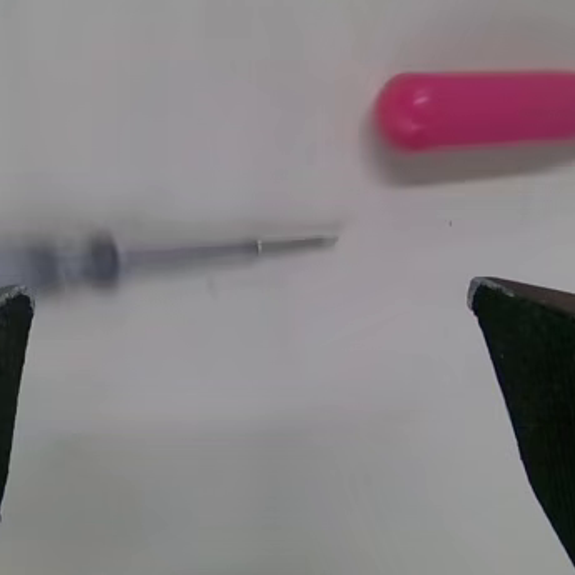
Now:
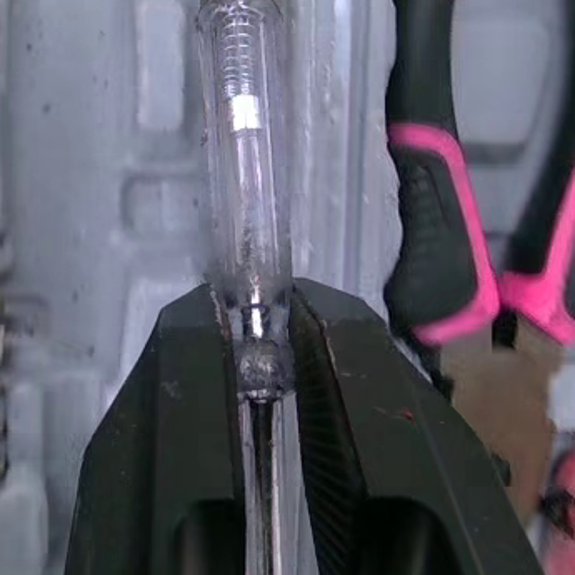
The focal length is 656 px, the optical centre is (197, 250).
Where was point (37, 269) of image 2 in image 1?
out of view
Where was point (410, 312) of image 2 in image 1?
out of view
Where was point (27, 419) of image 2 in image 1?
out of view
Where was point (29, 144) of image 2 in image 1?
out of view
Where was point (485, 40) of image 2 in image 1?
out of view
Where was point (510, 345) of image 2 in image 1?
out of view
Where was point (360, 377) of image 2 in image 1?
on the gripper
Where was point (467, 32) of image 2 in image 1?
out of view
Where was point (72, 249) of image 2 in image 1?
out of view
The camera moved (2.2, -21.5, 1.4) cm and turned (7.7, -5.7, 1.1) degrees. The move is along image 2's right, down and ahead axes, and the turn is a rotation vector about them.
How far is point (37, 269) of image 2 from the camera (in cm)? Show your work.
Same point in image 1: out of view, so can't triangulate
Depth by eye ≈ 12.8 cm
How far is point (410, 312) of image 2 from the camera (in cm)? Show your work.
Same point in image 1: out of view, so can't triangulate
Depth by eye ≈ 13.2 cm
